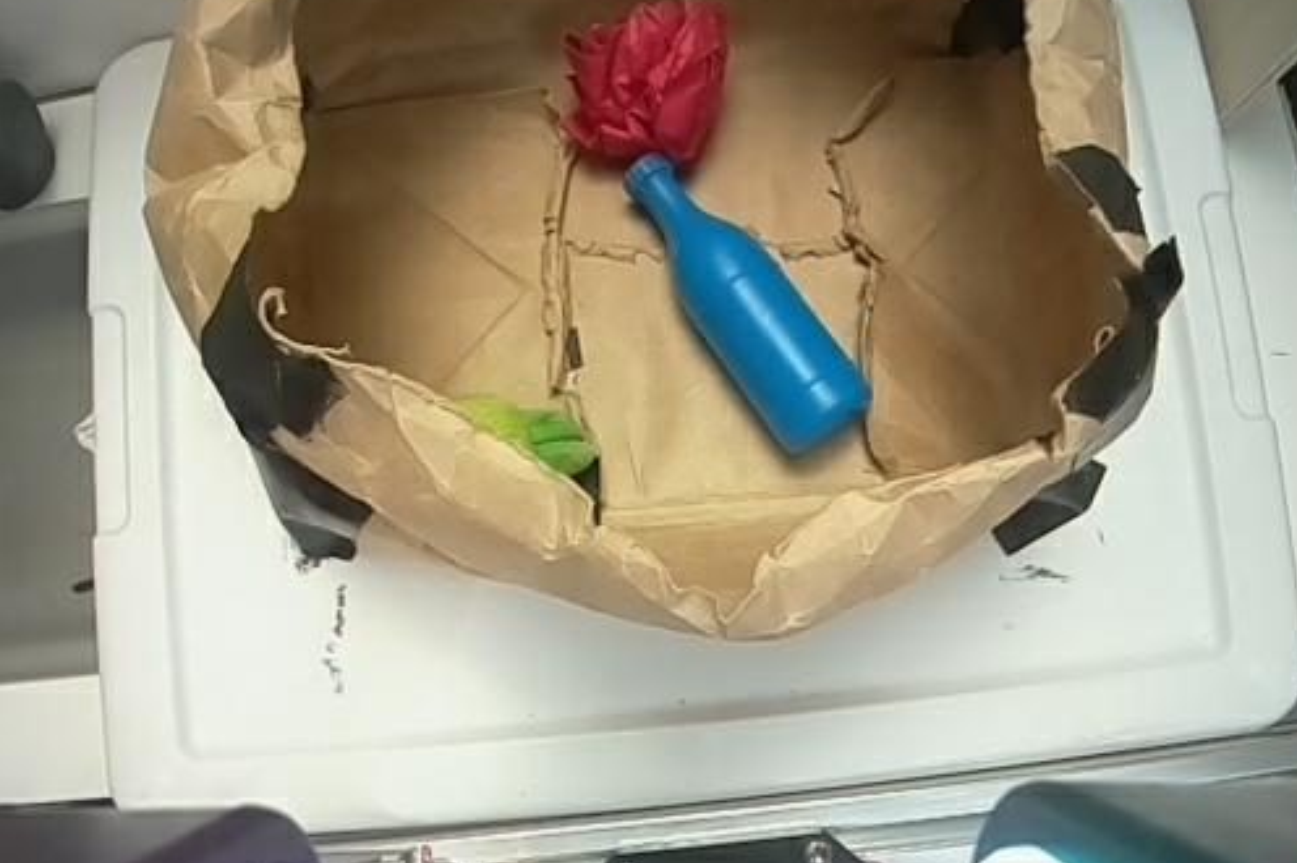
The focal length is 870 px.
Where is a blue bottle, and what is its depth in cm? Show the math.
Position in the image: (759, 325)
Edges: (639, 159), (836, 430)
Size in the image = sqrt((836 - 639)**2 + (430 - 159)**2) = 335 px
True size ~ 11.2 cm
Depth = focal length * true size / size in the image = 870 * 11.2 / 335 = 29.1 cm
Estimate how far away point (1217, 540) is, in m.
0.288
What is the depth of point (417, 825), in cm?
29.1
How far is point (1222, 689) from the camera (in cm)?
28.3
